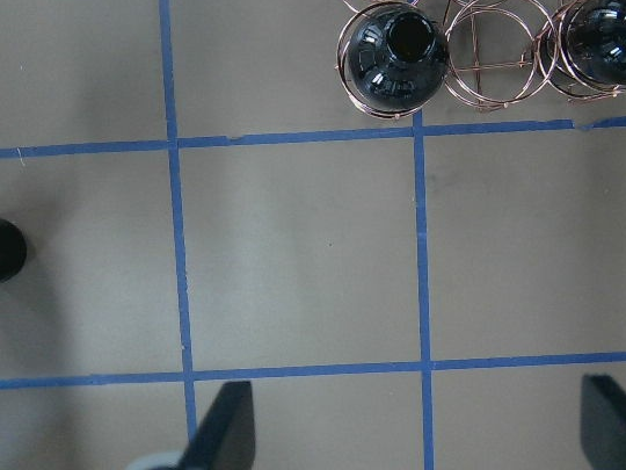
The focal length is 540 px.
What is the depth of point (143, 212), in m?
0.538
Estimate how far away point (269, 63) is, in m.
0.526
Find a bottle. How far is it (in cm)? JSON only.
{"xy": [398, 49], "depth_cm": 27.6}
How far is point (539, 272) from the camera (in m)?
0.541
